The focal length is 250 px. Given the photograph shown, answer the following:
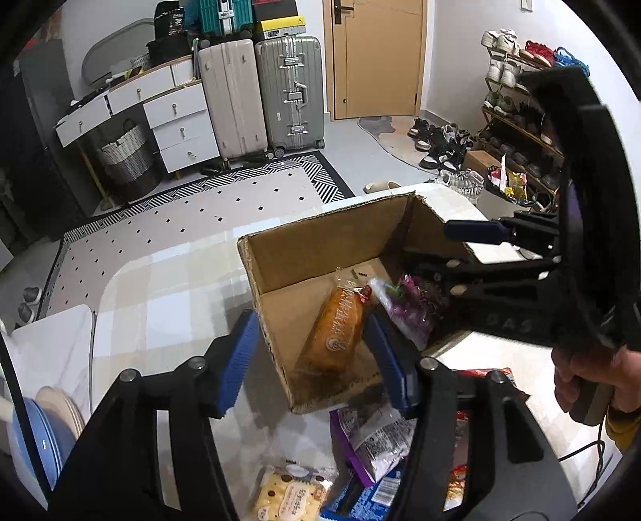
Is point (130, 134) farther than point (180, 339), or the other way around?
point (130, 134)

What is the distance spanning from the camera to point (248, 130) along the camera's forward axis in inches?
55.00

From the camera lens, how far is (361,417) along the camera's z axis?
175 mm

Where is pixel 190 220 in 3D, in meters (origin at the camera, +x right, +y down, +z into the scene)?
(-0.690, -0.184, 1.178)

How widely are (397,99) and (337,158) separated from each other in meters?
1.20

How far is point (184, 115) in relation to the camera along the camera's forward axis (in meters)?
1.18

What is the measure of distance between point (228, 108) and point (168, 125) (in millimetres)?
415

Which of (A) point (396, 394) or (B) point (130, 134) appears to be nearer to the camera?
(A) point (396, 394)

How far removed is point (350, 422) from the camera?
6.87 inches

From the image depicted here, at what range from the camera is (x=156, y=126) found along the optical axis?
1.15 m

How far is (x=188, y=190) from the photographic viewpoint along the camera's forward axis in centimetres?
137.5

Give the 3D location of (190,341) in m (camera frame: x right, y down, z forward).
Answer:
(-0.136, 0.091, 0.221)

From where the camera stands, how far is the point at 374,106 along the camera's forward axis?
6.544 ft

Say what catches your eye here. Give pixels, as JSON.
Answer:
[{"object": "biscuit pack", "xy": [289, 495]}, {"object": "purple candy bag", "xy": [405, 308]}, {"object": "orange cake packet", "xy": [336, 333]}, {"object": "open cardboard box", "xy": [321, 236]}]

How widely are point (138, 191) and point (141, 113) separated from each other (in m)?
0.58

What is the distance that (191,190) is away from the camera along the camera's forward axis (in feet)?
4.48

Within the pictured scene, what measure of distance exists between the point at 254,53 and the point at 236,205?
3.062 feet
